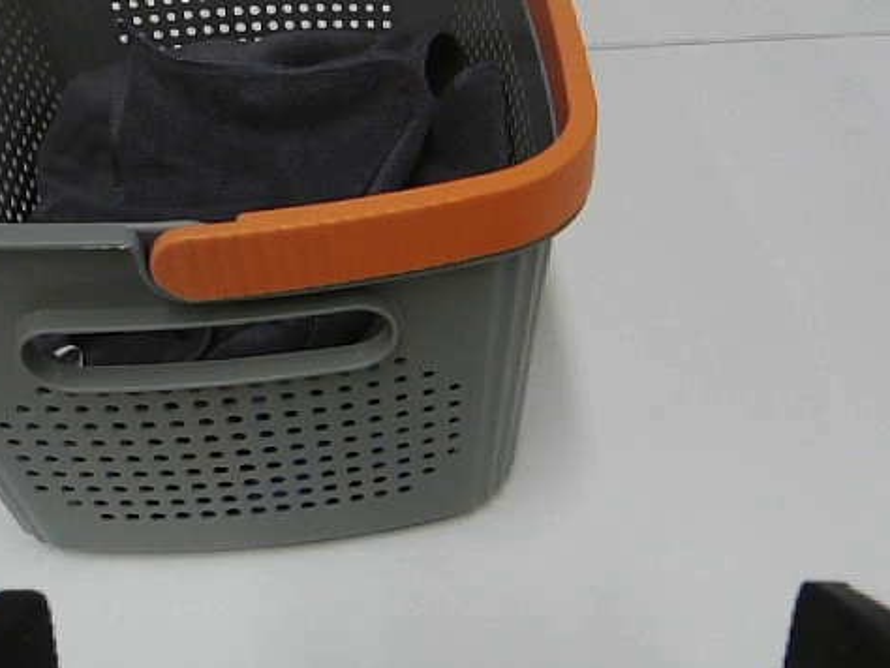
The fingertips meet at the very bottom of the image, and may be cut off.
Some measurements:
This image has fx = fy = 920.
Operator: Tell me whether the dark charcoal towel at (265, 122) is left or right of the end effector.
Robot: left
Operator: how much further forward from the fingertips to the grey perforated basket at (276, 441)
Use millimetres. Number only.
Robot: 218
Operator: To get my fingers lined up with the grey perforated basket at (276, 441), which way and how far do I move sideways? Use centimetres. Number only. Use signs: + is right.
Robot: -5
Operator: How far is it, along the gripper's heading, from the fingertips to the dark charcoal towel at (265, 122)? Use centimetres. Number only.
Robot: 35
